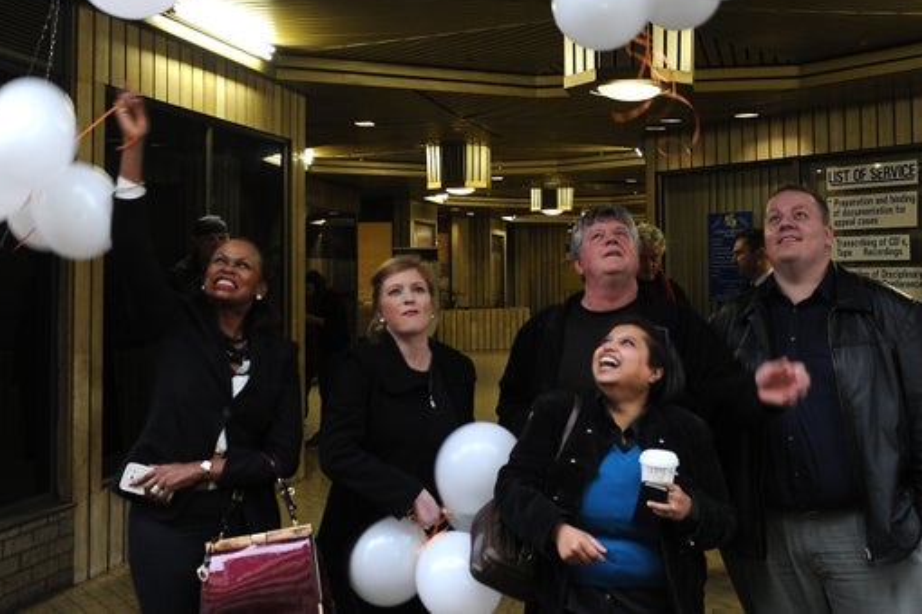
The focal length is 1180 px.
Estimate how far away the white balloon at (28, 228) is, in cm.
302.3
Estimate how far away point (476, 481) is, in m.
3.131
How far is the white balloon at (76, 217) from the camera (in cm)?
292.0
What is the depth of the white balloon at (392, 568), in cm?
322.7
